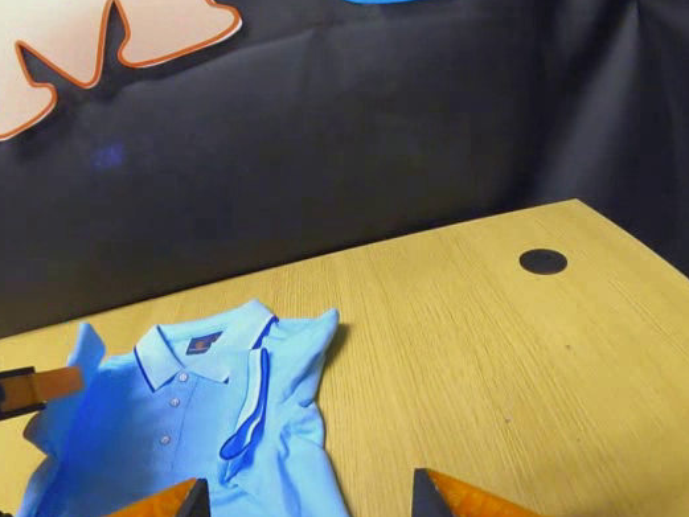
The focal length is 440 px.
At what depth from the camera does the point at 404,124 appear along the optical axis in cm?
49.3

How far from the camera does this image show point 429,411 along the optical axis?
12.01 inches

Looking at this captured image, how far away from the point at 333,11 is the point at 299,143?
19.2 centimetres

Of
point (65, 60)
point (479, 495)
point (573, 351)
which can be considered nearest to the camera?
point (479, 495)

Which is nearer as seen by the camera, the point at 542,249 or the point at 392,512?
the point at 392,512

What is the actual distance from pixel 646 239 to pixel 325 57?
67.1 centimetres

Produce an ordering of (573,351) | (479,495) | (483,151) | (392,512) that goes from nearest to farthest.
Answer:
(479,495) < (392,512) < (573,351) < (483,151)

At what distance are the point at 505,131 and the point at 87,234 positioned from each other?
58.3 cm

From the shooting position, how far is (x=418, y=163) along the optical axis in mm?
522

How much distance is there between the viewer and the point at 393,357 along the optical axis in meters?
0.369

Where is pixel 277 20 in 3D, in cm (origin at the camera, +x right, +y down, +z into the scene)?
(-6.7, -31.3, 40.9)

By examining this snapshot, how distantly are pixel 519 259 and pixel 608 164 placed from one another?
307 millimetres

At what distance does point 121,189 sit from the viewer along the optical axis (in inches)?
18.67

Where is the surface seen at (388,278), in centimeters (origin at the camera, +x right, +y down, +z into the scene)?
(5.1, 2.6, 48.8)

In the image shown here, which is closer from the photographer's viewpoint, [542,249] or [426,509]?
[426,509]

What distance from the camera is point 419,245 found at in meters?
0.543

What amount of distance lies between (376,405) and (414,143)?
0.356m

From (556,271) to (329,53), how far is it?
0.375 m

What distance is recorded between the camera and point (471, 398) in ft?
1.011

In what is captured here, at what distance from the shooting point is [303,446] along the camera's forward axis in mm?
284

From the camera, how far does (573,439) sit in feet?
0.817

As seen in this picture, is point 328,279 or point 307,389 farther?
point 328,279

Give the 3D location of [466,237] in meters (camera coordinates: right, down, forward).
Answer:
(0.160, -0.034, 0.540)
